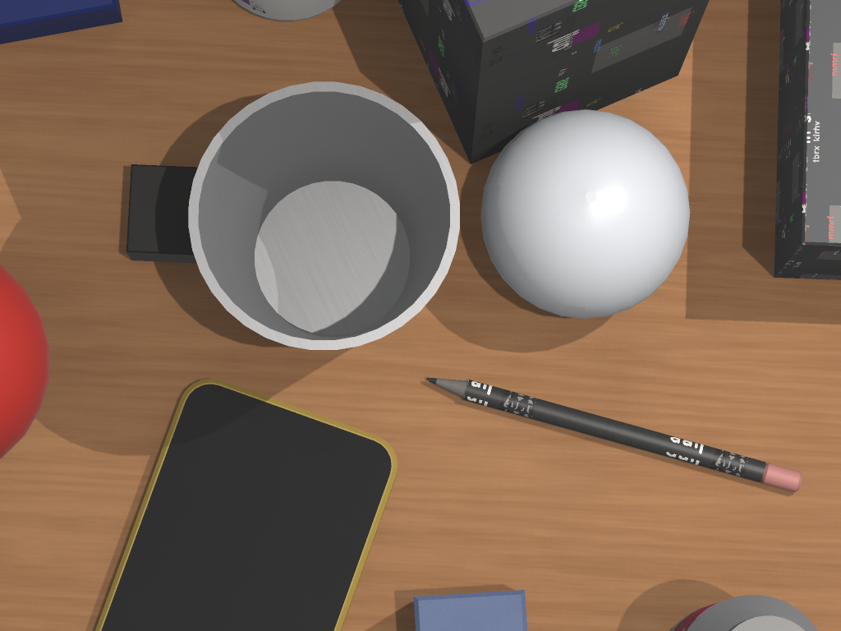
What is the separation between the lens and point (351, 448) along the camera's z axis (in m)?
1.001

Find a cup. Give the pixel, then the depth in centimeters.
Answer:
[323, 215], 101.5 centimeters

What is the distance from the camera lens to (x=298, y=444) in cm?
100.1

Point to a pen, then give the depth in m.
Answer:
(623,433), 1.003 m

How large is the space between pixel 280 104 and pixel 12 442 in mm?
140

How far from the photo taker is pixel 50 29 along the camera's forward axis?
1018mm

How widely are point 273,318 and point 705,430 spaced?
0.149 m

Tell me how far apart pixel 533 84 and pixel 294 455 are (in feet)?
0.513

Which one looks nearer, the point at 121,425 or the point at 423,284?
the point at 423,284

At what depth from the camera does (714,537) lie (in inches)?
39.60

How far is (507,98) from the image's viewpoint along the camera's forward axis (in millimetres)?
930

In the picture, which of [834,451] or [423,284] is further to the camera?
[834,451]

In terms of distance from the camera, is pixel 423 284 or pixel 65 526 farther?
pixel 65 526

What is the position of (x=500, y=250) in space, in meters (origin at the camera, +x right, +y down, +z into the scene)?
(0.025, -0.021, 0.971)

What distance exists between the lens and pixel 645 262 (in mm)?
962

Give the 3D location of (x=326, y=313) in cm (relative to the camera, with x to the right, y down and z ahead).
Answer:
(-3.1, -0.1, 101.1)

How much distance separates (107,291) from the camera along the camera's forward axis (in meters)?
1.016

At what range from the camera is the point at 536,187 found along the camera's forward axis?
0.957 meters

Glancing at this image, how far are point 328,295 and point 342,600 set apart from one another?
100 mm
